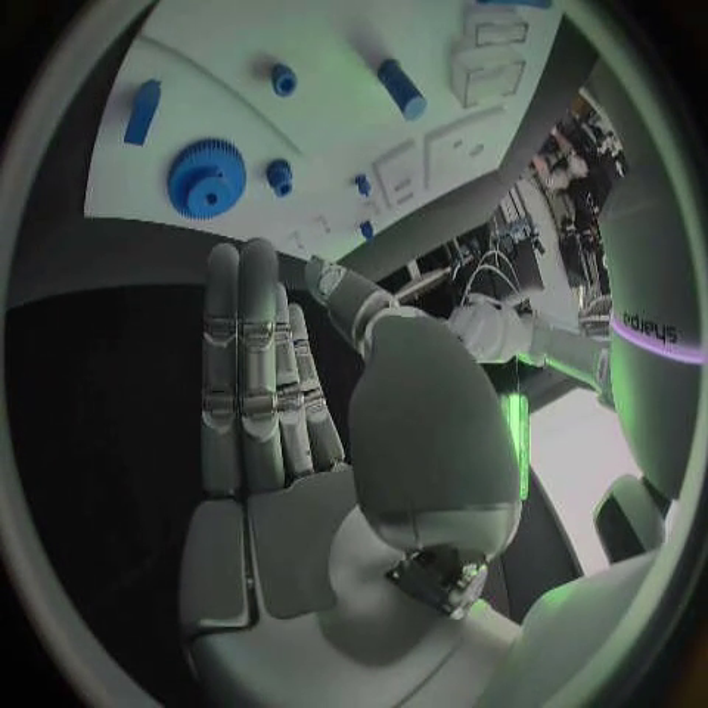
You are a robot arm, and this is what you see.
what is distance between point column 235, row 227 and the gear at column 205, row 177
Give it in millimeters.
Answer: 95 mm
What distance separates point column 224, row 177 from point column 460, row 182 (millimeters)?
Answer: 360 mm
Give me the depth of the gear at column 205, row 177. Give it in millimeters.
Answer: 94 mm
How far does the camera sit from point column 398, row 257 (millimeters)?
Answer: 587 mm
